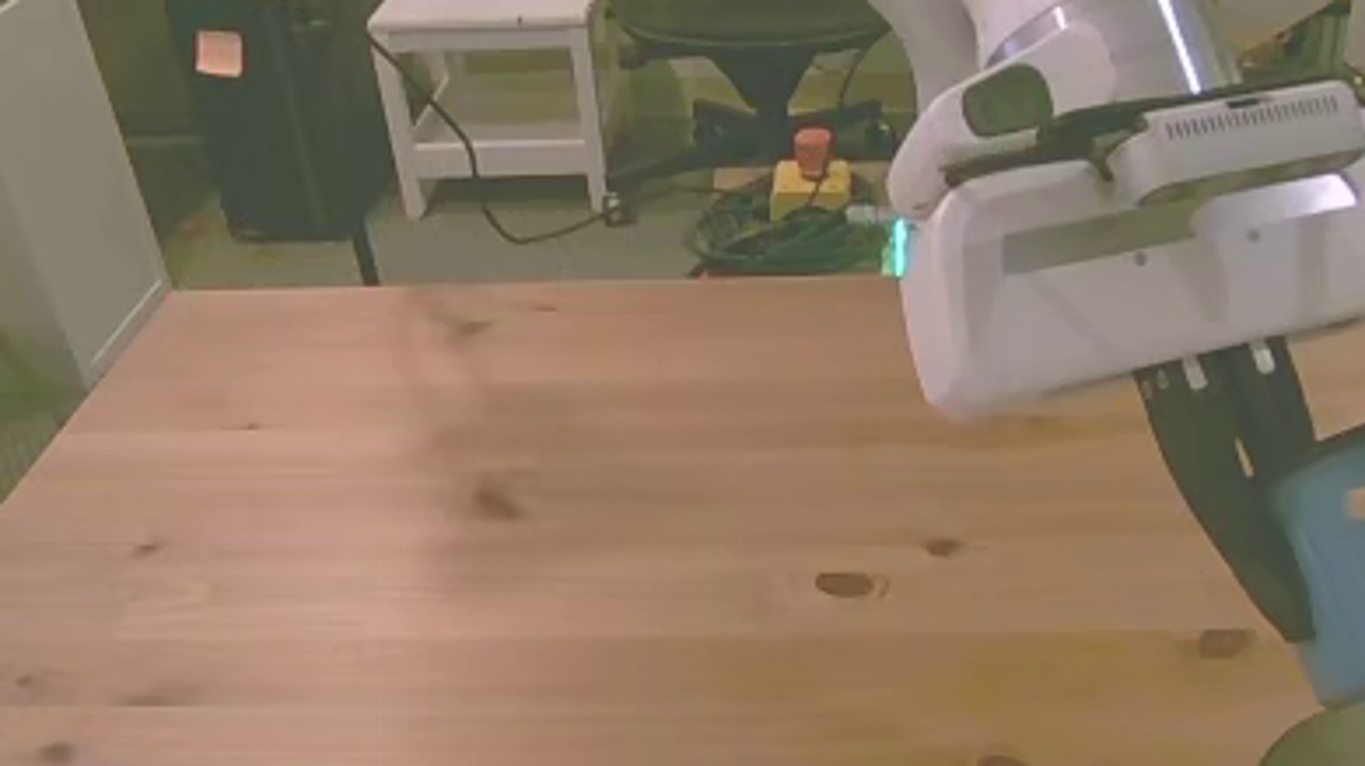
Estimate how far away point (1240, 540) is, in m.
0.463
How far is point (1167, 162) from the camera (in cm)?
47.0
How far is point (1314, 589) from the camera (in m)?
0.456
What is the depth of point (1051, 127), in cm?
46.2
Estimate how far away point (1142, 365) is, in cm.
47.5
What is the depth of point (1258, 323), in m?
0.475
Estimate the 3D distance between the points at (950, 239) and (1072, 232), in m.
0.048
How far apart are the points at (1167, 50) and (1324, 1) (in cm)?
11.5
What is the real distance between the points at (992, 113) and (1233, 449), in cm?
13.9
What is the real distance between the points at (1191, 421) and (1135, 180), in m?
0.085
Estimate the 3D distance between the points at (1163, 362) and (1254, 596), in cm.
8.5
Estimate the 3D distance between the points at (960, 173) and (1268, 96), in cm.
13.9
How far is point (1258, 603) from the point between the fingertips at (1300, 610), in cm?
1.3
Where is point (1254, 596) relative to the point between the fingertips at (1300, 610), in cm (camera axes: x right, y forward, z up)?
-1.4, 0.5, 0.4
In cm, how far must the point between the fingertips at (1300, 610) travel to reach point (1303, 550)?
2.1
